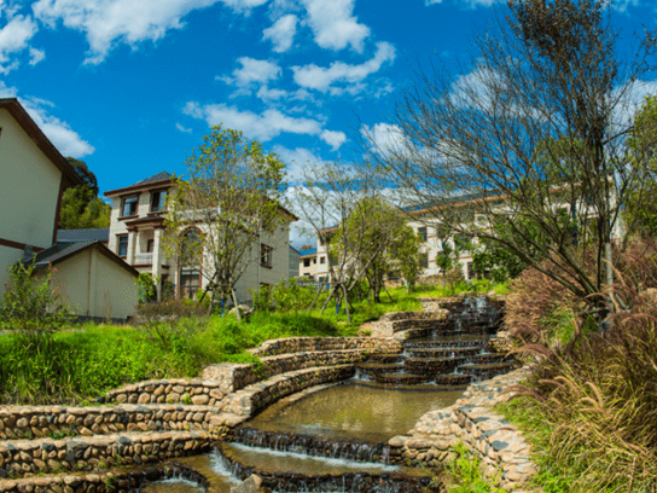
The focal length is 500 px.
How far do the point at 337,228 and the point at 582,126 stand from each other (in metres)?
16.0

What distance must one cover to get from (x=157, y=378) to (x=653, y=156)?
1039 cm

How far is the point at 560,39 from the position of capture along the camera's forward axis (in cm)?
617

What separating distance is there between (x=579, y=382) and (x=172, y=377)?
836 centimetres

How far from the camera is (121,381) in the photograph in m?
10.3

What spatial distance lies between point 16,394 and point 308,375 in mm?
6440

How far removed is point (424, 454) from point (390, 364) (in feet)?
24.9

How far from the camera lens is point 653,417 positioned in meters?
3.79

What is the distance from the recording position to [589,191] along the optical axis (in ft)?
20.7

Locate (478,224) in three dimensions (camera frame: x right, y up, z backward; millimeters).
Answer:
(2238, 326, -7255)

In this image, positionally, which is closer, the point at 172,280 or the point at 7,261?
the point at 7,261

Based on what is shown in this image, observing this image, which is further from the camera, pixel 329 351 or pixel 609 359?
pixel 329 351

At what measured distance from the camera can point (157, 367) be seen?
35.7ft

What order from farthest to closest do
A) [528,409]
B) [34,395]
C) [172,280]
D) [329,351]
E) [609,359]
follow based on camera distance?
[172,280] > [329,351] > [34,395] > [528,409] > [609,359]

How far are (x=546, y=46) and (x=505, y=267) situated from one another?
979 inches

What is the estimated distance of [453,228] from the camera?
6.63 metres

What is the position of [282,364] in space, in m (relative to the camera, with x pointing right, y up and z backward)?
(-1.21, -3.12, -13.08)

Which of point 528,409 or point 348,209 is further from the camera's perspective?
point 348,209

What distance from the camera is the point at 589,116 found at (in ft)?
19.8

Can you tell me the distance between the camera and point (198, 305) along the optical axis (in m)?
17.8

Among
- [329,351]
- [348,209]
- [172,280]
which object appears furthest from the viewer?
[172,280]

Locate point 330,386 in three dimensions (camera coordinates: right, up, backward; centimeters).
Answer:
(6, -381, -1340)

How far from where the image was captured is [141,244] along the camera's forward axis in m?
34.3
